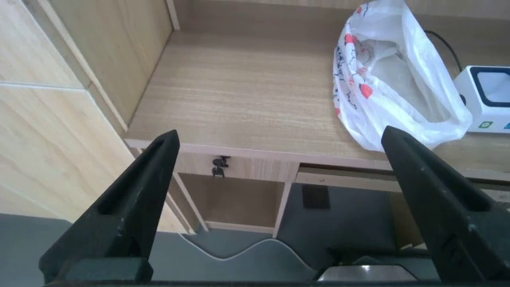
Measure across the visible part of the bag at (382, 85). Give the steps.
True size ≈ 21.0 cm
Opposite edges: (336, 111), (439, 56)
Size in the image = √((439 - 336)² + (111 - 56)²) = 117 px
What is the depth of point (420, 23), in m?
0.67
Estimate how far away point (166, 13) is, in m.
0.59
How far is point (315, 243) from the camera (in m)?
1.05
